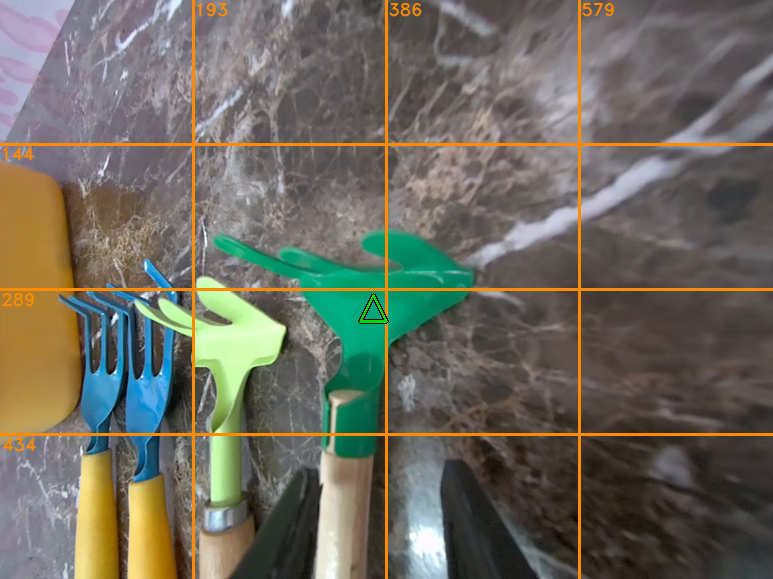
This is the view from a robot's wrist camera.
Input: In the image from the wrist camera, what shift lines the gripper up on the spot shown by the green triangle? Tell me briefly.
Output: Approximately 4 millimeters left and 34 millimeters up.
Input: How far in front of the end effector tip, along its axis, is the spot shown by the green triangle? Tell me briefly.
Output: 38 millimeters more.
